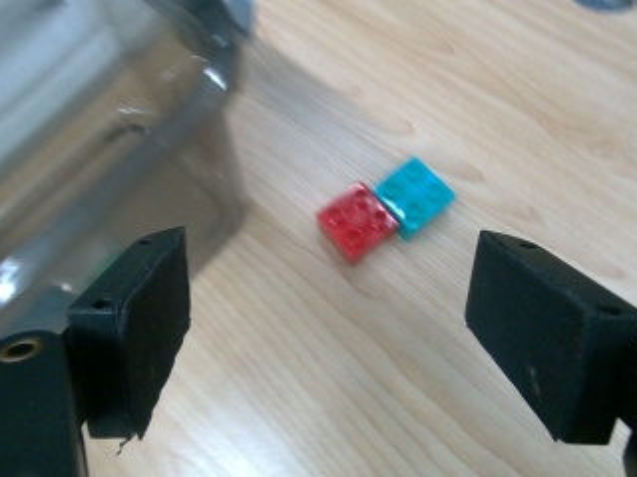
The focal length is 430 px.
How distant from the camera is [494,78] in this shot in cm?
27.5

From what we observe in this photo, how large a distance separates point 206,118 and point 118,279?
68mm

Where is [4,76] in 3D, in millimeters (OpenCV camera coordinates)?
(-225, -117, 292)

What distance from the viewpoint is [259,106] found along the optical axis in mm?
279

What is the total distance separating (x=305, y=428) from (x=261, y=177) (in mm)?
142

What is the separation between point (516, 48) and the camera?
0.923 ft

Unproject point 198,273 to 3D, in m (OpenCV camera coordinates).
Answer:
(-0.069, 0.020, 0.244)

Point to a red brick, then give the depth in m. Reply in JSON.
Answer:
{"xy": [357, 219], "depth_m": 0.230}

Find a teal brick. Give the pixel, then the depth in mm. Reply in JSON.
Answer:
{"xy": [415, 197], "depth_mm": 233}

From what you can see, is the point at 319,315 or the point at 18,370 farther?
the point at 319,315

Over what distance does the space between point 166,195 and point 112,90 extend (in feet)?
0.312

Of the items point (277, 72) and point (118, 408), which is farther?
point (277, 72)

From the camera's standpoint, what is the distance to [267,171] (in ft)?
0.862

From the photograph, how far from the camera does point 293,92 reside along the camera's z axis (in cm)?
28.1

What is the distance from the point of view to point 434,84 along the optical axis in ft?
0.907

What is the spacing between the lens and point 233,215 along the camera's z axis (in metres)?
0.254

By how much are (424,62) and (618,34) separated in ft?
0.386

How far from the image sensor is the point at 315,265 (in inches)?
9.53

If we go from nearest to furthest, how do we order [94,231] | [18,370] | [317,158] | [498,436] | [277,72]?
[18,370], [94,231], [498,436], [317,158], [277,72]
